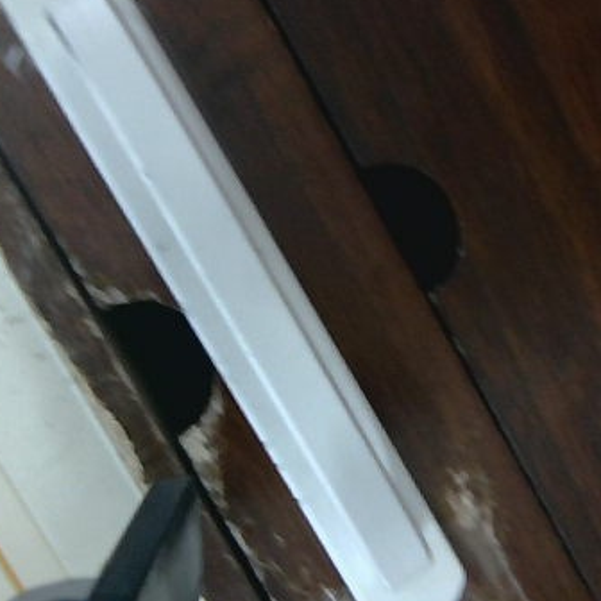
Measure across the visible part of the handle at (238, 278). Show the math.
True size: about 2.7 cm
Edge pixels: (184, 311), (279, 254)
Apparent size = sqrt((279 - 184)^2 + (311 - 254)^2) = 111 px
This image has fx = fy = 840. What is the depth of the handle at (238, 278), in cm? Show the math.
Distance = focal length * true size / apparent size = 840 * 2.7 / 111 = 20.4 cm
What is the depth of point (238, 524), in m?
0.221
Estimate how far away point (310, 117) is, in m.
0.228
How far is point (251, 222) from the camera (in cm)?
20.7
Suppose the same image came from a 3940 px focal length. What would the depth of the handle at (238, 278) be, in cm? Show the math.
Distance = focal length * true size / apparent size = 3940 * 2.7 / 111 = 95.8 cm
